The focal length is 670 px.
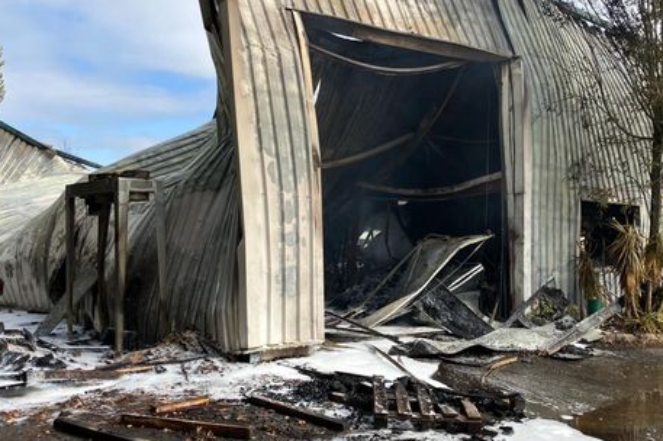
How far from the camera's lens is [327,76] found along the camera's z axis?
39.6ft

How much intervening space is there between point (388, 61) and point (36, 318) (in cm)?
817

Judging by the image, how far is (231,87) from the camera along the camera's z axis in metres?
8.44

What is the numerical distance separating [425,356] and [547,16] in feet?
26.4

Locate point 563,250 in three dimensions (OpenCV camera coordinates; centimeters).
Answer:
(434, 56, 1257)

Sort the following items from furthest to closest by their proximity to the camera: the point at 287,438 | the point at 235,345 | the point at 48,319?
the point at 48,319
the point at 235,345
the point at 287,438

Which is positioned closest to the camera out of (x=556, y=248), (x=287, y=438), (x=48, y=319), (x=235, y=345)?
(x=287, y=438)

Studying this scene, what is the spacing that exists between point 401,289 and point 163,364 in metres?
5.44

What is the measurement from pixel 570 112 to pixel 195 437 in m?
10.4

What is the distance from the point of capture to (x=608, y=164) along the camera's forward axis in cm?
1376

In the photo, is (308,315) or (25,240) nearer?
(308,315)

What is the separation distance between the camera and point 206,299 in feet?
28.6

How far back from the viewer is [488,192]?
42.8 ft

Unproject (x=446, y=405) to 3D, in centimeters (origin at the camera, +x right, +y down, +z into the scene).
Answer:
(105, 169, 614)

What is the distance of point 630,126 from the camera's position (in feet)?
48.1

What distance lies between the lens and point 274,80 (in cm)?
884

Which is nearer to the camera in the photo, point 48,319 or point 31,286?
point 48,319

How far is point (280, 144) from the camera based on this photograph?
343 inches

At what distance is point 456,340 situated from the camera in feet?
33.7

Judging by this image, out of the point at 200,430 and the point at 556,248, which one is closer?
the point at 200,430

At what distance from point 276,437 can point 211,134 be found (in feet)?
27.1

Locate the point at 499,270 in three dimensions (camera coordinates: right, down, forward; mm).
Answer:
(3107, 923, 12388)

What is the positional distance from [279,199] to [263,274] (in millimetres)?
1004
